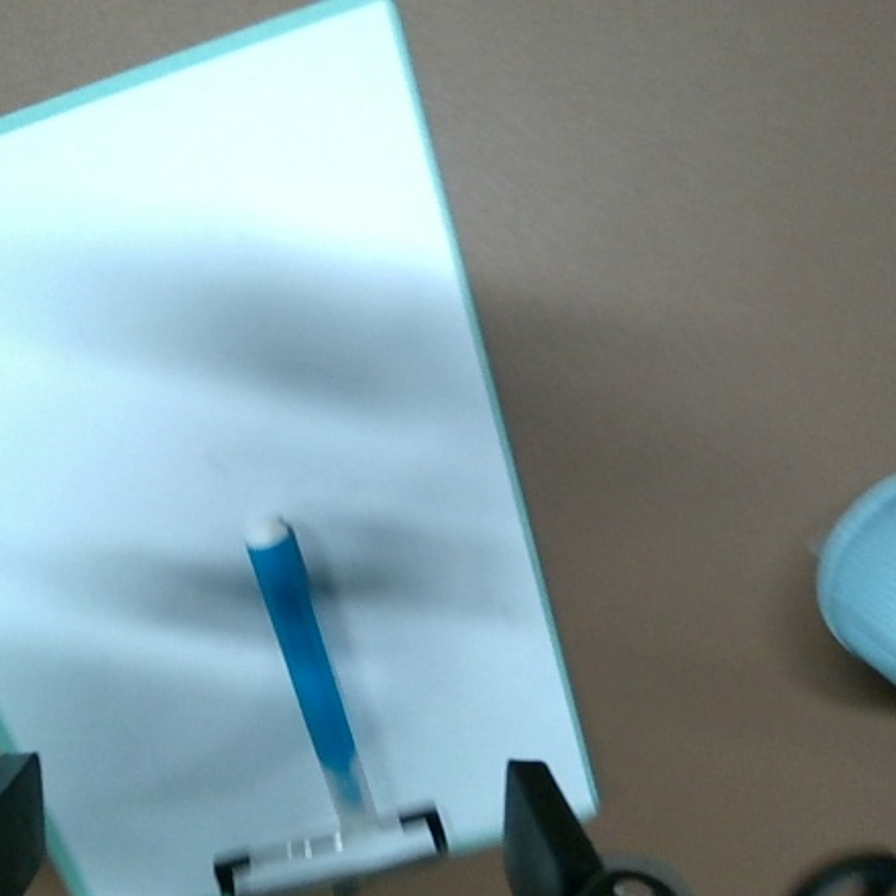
Move the end effector until it points at the blue marker seen at (275, 554) — how far in each direction, sideways and vertical? Reply in plain English.
=> Jog 0.3 in to the left and 1.0 in up.
What depth would a depth sensor at the camera report for the blue marker seen at (275, 554)? Reply in plain English.
=> 10.9 in, roughly.
